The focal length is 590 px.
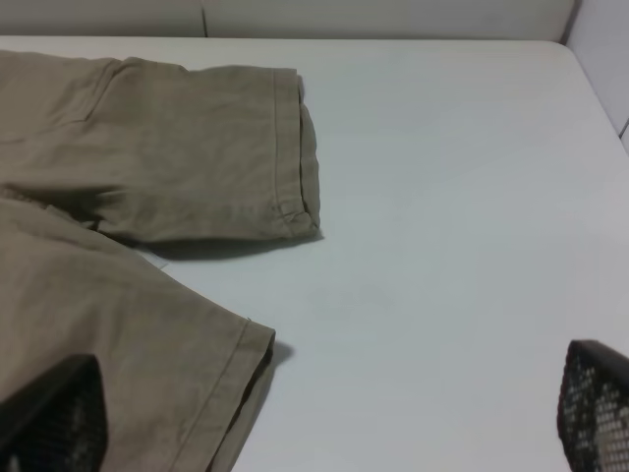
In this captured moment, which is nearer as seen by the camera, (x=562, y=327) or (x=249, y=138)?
(x=562, y=327)

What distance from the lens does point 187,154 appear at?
507mm

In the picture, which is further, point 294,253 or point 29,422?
point 294,253

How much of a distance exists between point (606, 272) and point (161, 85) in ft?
1.385

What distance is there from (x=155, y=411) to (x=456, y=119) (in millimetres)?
384

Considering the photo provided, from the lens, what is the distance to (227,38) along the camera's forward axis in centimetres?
65.6

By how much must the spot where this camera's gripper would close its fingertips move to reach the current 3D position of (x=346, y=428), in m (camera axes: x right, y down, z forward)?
(0.017, 0.087, 0.253)

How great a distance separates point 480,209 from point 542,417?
0.589 ft

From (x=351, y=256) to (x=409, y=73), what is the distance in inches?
10.02

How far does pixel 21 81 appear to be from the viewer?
1.832 feet

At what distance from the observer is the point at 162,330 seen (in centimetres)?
38.6

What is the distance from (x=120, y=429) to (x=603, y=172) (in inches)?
17.34

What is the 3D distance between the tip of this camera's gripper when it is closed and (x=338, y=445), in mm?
264

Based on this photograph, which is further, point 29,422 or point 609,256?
point 609,256

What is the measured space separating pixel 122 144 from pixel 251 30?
9.57 inches

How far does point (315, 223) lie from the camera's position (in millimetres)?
475

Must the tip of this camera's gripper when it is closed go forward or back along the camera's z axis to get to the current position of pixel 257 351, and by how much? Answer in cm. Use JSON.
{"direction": "forward", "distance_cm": 25.6}

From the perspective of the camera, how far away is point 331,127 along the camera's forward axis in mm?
563

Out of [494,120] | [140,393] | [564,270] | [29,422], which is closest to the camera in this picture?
[29,422]

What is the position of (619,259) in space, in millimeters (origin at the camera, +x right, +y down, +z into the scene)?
(237, 15, 461)

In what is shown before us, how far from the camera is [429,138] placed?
0.553 metres

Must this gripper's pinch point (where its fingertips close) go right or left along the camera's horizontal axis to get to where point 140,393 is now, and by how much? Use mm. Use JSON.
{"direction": "left", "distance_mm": 110}

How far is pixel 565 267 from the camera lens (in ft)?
1.494

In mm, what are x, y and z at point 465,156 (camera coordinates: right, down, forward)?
(138, -75, 537)

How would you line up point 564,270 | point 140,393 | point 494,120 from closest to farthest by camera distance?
point 140,393 → point 564,270 → point 494,120

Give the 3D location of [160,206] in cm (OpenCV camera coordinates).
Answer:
(-11.0, -2.5, 43.0)

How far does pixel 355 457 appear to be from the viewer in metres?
0.361
